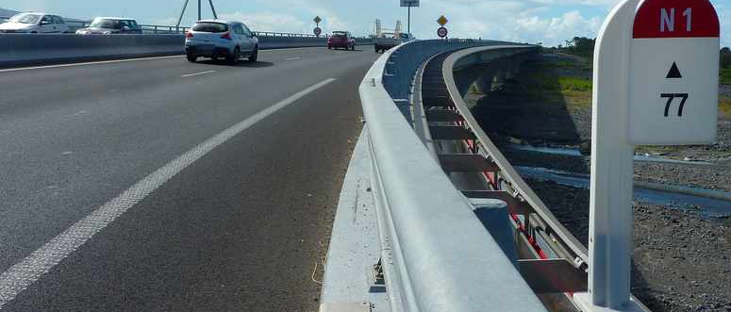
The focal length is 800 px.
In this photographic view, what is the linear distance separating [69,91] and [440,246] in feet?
43.7

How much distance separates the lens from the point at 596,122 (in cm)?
245

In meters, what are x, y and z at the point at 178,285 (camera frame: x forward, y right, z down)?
(4.23, -0.97, 0.67)

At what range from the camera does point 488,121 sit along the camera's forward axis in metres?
20.2

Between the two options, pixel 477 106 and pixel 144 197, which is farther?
pixel 477 106

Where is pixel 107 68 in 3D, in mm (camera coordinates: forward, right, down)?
(20906, -6657, -2265)

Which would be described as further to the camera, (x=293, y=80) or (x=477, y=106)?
(x=477, y=106)

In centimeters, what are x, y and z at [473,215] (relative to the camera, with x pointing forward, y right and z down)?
(215, 29, 16)

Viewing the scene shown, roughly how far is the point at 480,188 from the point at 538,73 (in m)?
38.3

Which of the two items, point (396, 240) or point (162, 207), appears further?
point (162, 207)

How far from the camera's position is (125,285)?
4199mm

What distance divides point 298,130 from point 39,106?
401 centimetres

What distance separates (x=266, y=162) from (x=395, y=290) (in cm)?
555

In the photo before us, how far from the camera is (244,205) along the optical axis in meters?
6.12

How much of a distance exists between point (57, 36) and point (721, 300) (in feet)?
71.3

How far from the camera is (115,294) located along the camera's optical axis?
4057 mm

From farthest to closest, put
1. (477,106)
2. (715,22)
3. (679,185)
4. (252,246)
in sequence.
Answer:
1. (477,106)
2. (679,185)
3. (252,246)
4. (715,22)

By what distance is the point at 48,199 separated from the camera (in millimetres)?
5976

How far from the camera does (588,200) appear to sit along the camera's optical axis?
993 centimetres

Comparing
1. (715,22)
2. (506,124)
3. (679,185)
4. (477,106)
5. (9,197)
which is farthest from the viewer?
(477,106)

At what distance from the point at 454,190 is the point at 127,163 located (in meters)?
5.55

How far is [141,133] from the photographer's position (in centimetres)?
945

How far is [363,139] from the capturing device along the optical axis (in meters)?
8.48
